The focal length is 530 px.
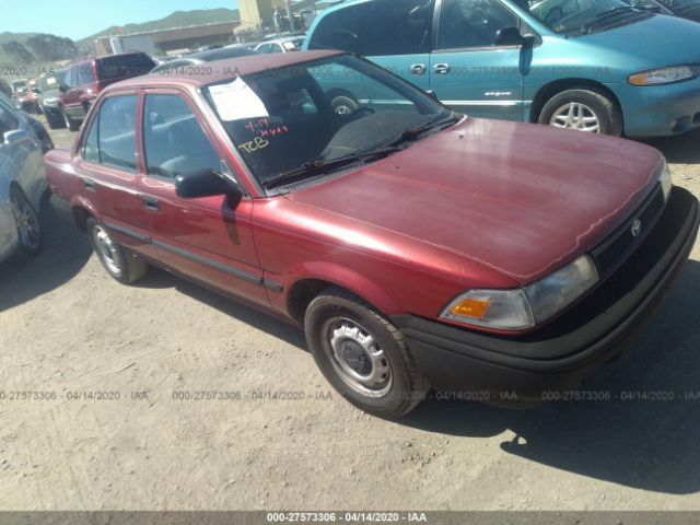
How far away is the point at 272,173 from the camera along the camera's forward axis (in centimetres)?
263

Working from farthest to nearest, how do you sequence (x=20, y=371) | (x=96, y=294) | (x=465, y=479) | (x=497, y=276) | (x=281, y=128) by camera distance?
(x=96, y=294) → (x=20, y=371) → (x=281, y=128) → (x=465, y=479) → (x=497, y=276)

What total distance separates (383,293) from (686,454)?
1367 mm

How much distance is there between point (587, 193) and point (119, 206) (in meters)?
2.93

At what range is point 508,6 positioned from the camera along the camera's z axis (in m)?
5.07

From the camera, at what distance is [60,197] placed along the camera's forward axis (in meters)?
4.51

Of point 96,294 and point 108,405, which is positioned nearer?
point 108,405

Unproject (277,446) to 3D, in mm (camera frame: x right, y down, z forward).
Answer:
(-348, 883, 2537)

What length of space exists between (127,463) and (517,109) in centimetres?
452

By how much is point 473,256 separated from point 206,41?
2593 inches

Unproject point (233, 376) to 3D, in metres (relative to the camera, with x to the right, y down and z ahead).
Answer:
(-0.68, 0.66, 3.07)

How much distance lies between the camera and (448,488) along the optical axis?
2.17m

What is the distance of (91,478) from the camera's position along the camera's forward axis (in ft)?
8.32

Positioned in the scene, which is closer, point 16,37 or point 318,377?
point 318,377

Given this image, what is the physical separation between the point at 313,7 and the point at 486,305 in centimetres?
3373

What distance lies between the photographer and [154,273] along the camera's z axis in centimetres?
458

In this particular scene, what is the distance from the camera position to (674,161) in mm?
4848

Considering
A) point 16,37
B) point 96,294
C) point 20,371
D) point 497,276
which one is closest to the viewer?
point 497,276

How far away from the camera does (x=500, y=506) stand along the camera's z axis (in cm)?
206

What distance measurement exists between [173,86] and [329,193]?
1.27 metres

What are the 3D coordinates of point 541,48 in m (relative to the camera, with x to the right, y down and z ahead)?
(1.78, -1.99, 4.92)

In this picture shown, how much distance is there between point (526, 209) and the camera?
2.14m

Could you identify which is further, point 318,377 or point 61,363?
point 61,363
